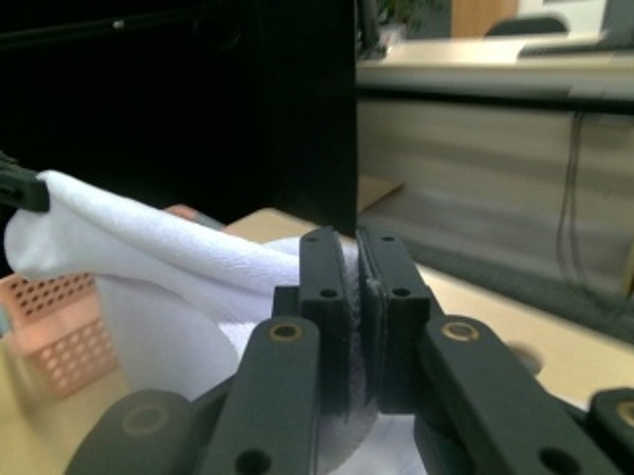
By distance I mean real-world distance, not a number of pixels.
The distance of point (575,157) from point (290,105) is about 3.0 ft.
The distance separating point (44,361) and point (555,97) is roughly 4.1 ft.
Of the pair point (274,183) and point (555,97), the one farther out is point (274,183).
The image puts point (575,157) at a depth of 4.4 ft.
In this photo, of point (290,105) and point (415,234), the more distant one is point (415,234).
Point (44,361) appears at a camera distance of 1.5 ft.
